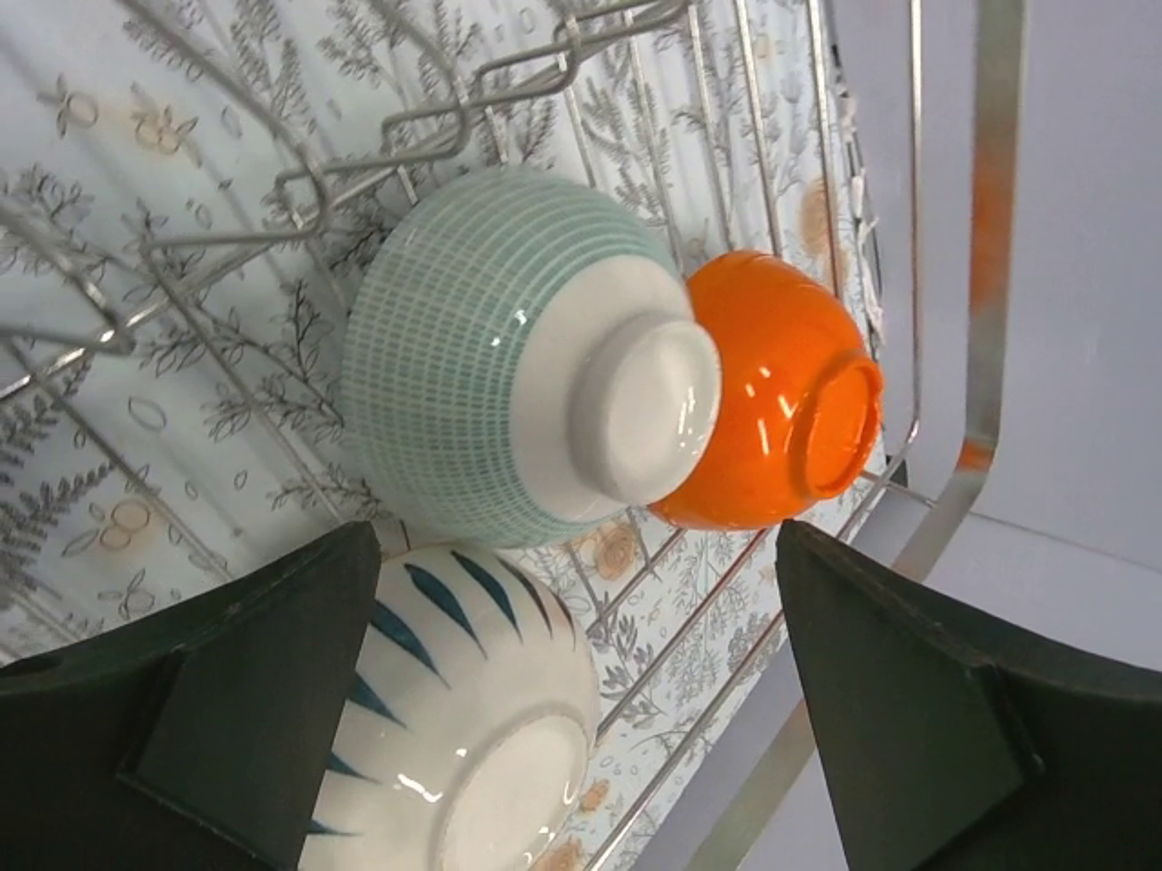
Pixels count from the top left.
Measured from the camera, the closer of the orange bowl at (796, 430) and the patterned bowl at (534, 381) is the patterned bowl.
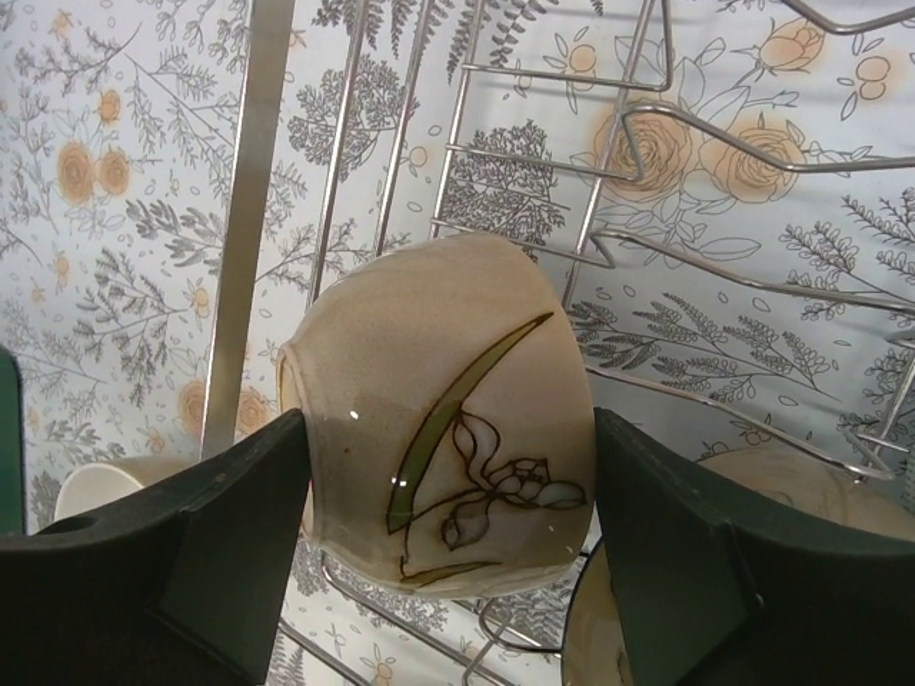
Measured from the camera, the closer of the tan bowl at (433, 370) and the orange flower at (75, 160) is the tan bowl.
